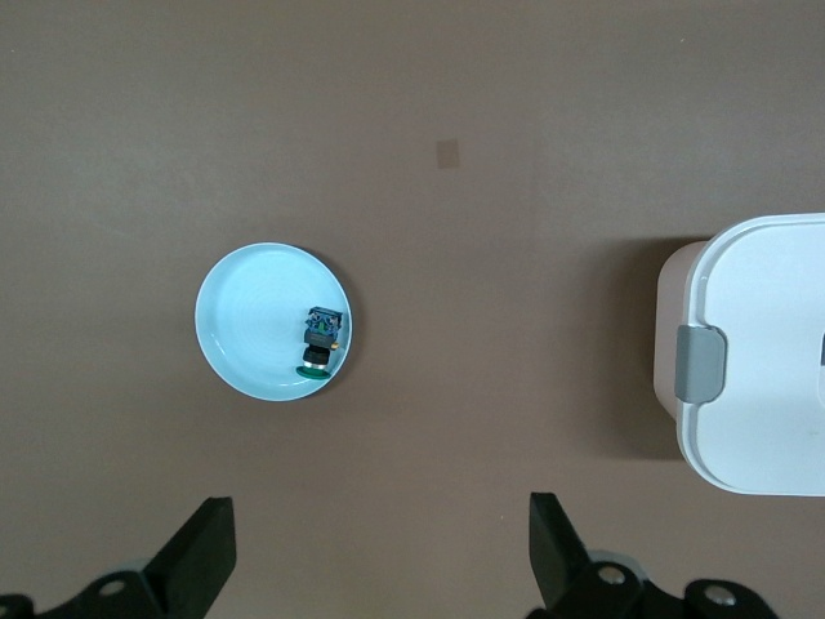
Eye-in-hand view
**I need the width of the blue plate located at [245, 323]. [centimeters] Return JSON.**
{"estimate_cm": 18.5}

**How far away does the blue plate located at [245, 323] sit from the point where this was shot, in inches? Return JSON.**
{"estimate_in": 23.2}

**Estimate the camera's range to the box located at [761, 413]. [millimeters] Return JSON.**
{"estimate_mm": 413}

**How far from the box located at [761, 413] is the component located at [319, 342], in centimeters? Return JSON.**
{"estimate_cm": 42.4}

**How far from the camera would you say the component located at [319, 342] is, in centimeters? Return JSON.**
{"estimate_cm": 55.7}

